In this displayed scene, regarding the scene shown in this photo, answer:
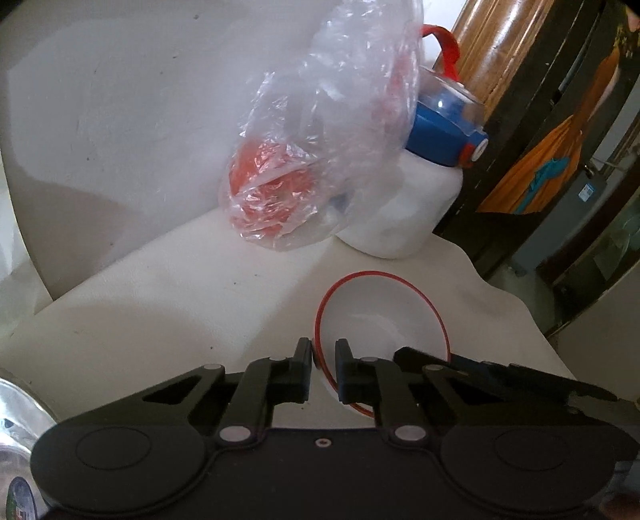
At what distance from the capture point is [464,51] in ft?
0.675

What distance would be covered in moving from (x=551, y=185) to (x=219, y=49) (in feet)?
3.264

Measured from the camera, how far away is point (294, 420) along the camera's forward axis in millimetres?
154

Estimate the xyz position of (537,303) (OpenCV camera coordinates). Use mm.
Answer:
(1364, 175, 1537)

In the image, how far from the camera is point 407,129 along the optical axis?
156 millimetres

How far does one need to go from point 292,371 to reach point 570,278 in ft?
7.727

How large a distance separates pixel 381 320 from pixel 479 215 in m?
0.582

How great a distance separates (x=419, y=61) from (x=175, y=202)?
0.188 m

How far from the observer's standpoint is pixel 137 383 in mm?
134

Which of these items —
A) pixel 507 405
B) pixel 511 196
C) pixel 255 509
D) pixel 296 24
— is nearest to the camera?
pixel 255 509

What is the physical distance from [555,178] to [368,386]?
0.978 meters

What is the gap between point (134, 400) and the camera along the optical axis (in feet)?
0.210

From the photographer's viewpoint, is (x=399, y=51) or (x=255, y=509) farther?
(x=399, y=51)

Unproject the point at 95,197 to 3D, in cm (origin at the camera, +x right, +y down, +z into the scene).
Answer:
(-13.5, -4.6, 13.6)

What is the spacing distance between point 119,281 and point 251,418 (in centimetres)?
15.7

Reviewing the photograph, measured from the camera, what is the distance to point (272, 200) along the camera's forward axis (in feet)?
0.600

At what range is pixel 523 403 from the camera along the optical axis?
63 mm

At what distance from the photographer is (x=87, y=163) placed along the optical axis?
0.118 meters

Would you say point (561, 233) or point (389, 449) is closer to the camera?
point (389, 449)

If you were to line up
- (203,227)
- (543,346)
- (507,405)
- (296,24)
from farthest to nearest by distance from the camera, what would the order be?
(543,346) > (203,227) > (296,24) > (507,405)

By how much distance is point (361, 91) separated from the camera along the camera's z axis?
0.138 m

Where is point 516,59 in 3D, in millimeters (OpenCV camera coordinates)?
(187, -209, 184)

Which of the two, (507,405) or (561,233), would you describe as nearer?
(507,405)
